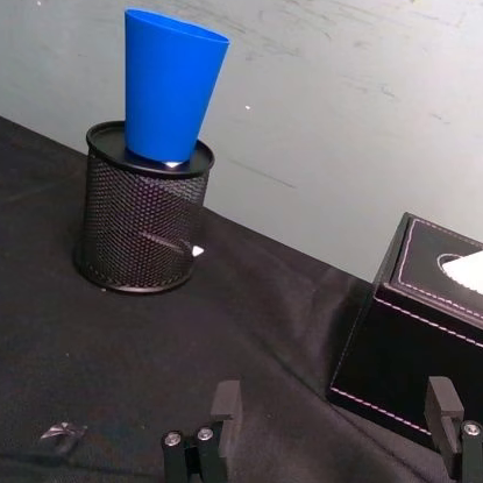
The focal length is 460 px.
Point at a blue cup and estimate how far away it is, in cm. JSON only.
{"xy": [173, 56], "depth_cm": 25.8}
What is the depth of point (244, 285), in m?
0.370
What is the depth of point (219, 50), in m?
0.269
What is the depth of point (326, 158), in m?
0.683
